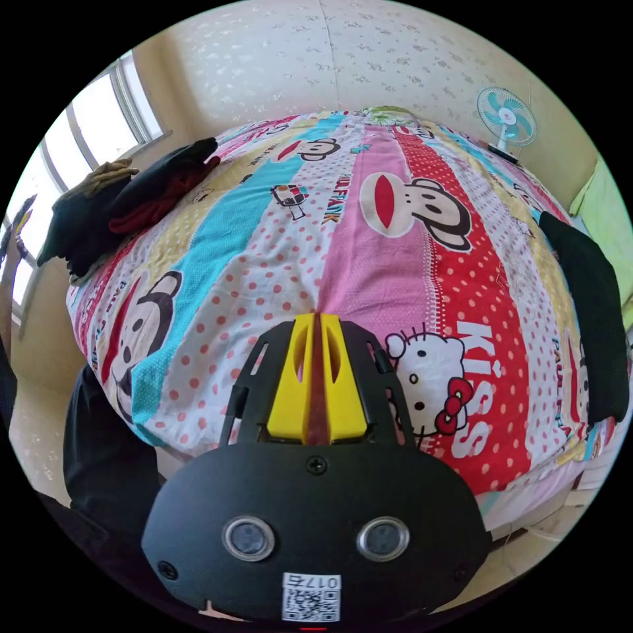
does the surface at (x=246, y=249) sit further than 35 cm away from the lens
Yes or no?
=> no
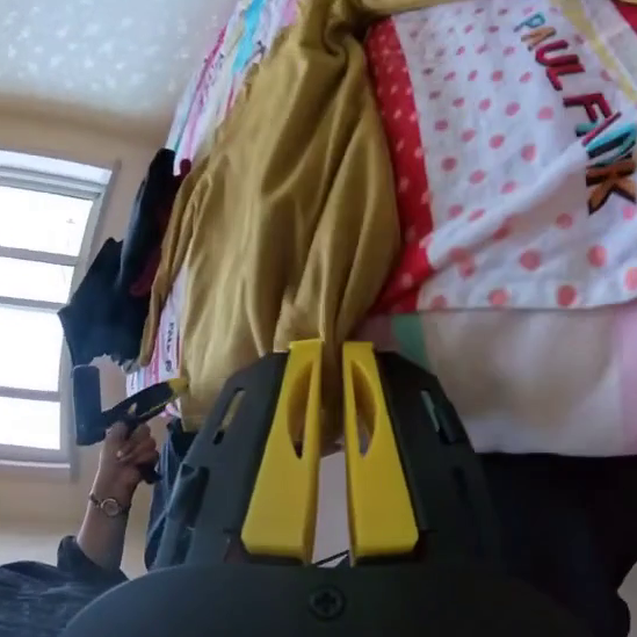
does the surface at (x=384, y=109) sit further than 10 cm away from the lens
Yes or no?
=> yes
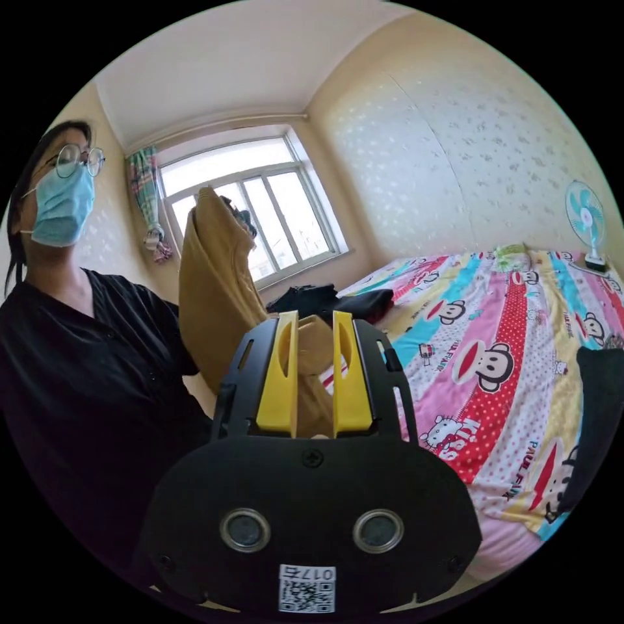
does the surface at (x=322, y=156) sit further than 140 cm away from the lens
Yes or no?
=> yes
